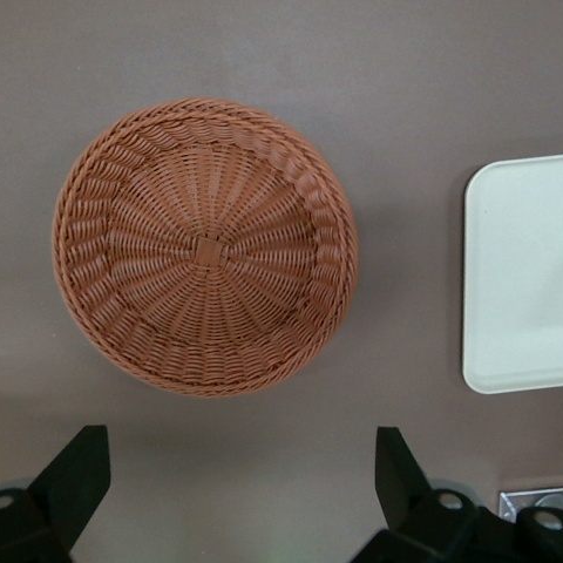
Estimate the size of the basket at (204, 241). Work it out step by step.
True size ~ 28.7 cm
Edges: (53, 247), (357, 247)
Apparent size = 357 - 53 = 304 px
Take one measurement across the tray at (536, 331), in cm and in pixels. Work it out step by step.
True size ~ 26.6 cm
Edges: (557, 156), (557, 386)
Apparent size = 386 - 156 = 230 px
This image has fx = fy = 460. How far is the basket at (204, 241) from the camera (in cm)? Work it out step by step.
Distance from the camera = focal length * true size / apparent size = 460 * 28.7 / 304 = 43.4 cm
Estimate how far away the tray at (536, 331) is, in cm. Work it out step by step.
Distance from the camera = focal length * true size / apparent size = 460 * 26.6 / 230 = 53.2 cm
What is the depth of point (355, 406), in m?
0.55
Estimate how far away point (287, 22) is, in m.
0.42
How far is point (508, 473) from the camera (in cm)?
57.9
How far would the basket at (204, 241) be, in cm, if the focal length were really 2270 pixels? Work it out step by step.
Distance from the camera = focal length * true size / apparent size = 2270 * 28.7 / 304 = 214.3 cm
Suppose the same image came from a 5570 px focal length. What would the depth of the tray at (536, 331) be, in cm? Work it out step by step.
Distance from the camera = focal length * true size / apparent size = 5570 * 26.6 / 230 = 644.2 cm
